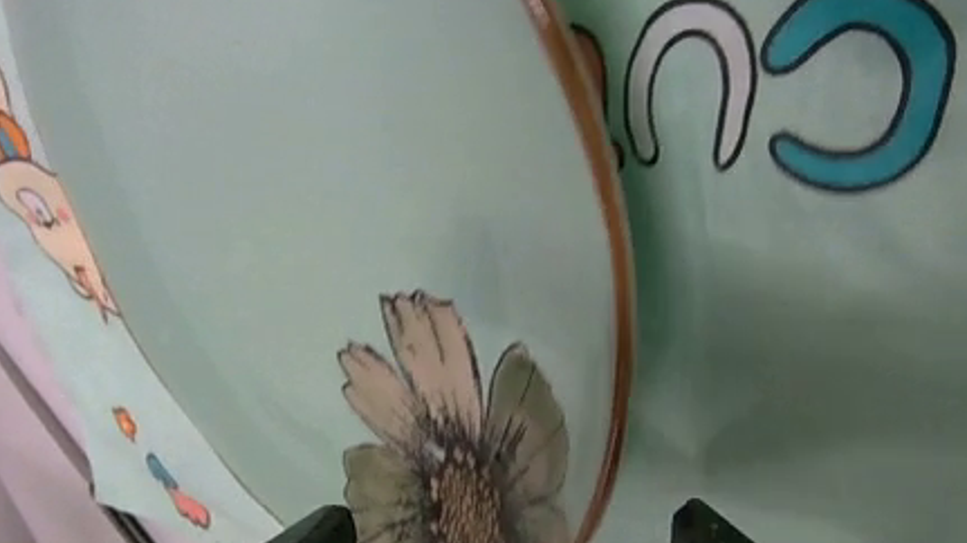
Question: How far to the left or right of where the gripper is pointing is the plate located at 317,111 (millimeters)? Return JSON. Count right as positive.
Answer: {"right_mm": -41}

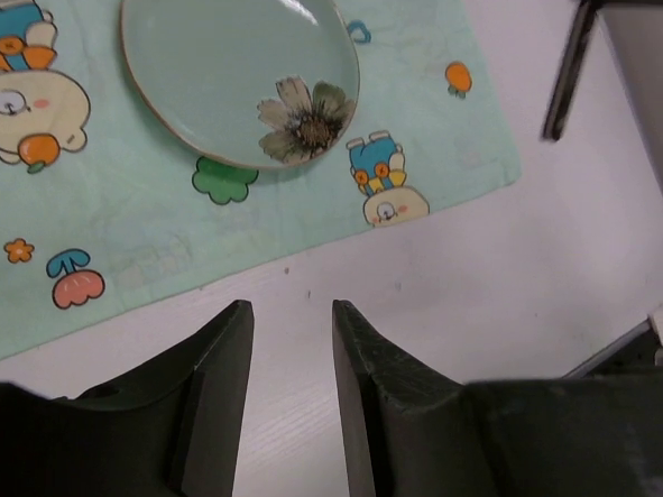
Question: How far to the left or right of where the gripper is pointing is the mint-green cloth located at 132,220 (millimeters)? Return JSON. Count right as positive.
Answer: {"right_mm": -118}

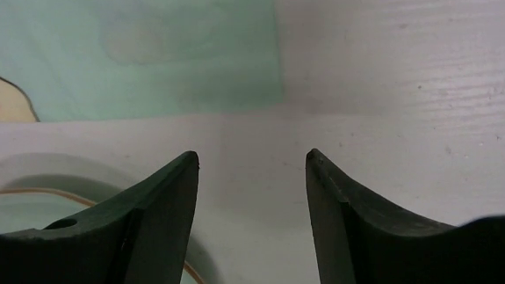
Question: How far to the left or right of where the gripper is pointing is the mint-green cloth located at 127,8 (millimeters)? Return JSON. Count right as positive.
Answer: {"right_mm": -57}

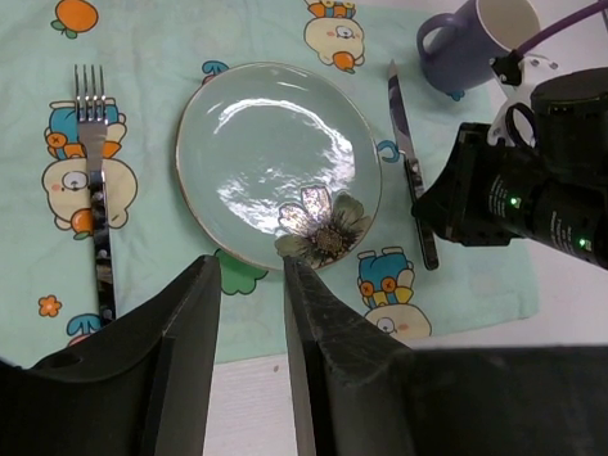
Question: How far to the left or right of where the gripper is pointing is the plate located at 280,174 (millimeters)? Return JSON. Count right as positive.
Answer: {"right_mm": 18}

